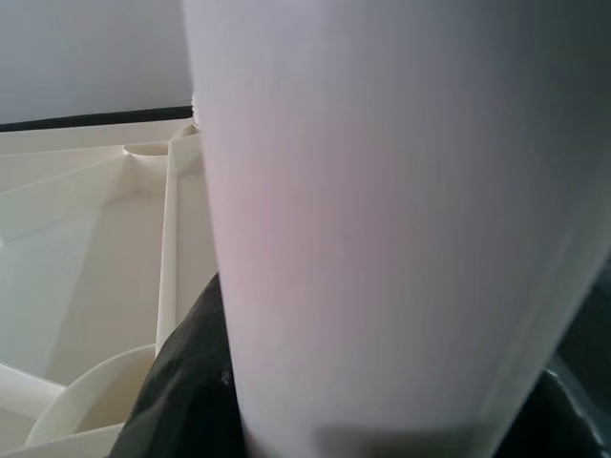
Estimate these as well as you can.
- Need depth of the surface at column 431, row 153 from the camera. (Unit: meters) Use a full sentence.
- Looking through the camera, the surface at column 431, row 153 is about 0.042 meters away.
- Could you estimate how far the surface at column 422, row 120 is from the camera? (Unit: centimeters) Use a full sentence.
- Measured from the camera, the surface at column 422, row 120 is 4.0 centimeters away.
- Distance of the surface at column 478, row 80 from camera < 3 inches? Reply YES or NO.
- YES.
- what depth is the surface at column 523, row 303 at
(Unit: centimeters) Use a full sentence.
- From where the picture was taken, the surface at column 523, row 303 is about 5.3 centimeters away.
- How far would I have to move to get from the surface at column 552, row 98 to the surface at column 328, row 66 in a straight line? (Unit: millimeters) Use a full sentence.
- The surface at column 552, row 98 and the surface at column 328, row 66 are 23 millimeters apart.
